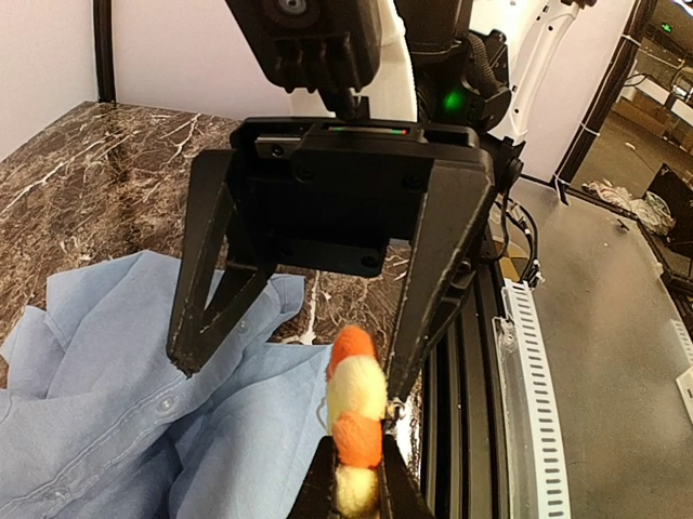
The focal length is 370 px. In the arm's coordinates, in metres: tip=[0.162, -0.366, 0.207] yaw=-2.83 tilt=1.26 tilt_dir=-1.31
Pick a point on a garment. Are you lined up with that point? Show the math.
Garment: at (109, 435)
Where the gripper would land, going straight down: (349, 454)
Error right in the picture ≈ -0.108 m
Error up in the picture ≈ 0.017 m
Picture right, in the arm's axes = (cos(yaw), sin(yaw)) = (cos(-2.83), sin(-2.83)) = (-0.952, -0.307)
Picture up, in the arm's axes = (-sin(yaw), cos(yaw)) = (0.307, -0.952)
Move = error right × picture right + error up × picture up = -0.108 × (-0.952, -0.307) + 0.017 × (0.307, -0.952) = (0.108, 0.017) m
New position = tip + move = (0.162, -0.366) + (0.108, 0.017) = (0.270, -0.349) m
Length of the move = √(0.108² + 0.017²) = 0.109 m
Lined up (within 0.02 m)? 0.109 ≥ 0.02, so no
